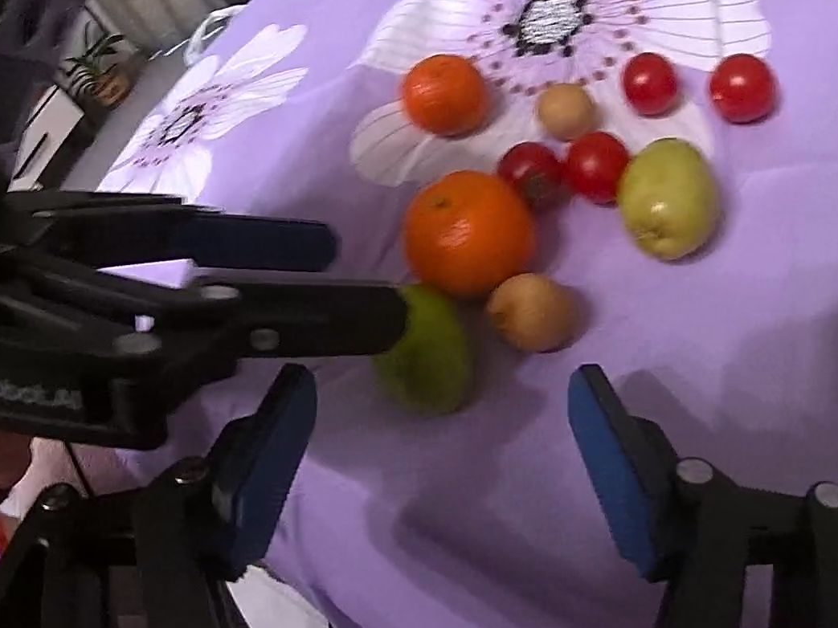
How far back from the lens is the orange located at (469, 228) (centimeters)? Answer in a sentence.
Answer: The camera sees the orange located at (469, 228) at a depth of 15.3 cm.
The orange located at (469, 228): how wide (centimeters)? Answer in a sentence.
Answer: The orange located at (469, 228) is roughly 4.2 cm across.
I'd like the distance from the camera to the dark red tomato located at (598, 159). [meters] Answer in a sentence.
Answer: From the lens, the dark red tomato located at (598, 159) is about 0.171 m away.
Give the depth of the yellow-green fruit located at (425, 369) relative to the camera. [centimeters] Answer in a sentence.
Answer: The yellow-green fruit located at (425, 369) has a depth from the camera of 14.0 cm.
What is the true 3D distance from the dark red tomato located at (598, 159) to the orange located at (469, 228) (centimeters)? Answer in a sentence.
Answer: A string stretched from the dark red tomato located at (598, 159) to the orange located at (469, 228) would measure 5.8 cm.
